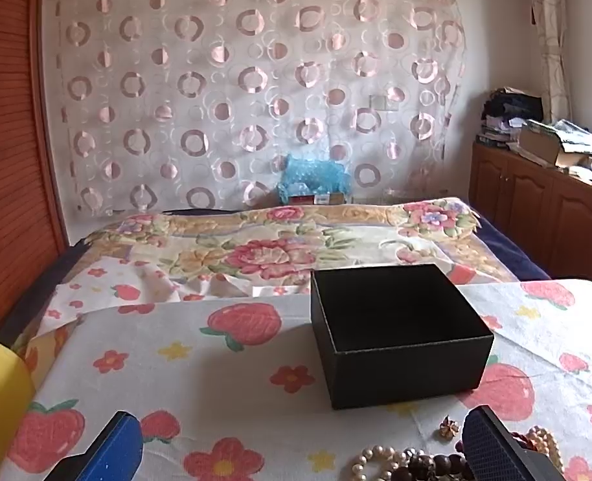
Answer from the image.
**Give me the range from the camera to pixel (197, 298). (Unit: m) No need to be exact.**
0.97 m

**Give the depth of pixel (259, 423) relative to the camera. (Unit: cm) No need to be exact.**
27 cm

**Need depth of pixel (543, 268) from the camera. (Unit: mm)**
1635 mm

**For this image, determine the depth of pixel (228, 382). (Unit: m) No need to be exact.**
0.31 m

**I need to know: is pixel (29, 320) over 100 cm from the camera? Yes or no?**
No

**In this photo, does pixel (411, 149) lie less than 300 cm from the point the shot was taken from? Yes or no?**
Yes

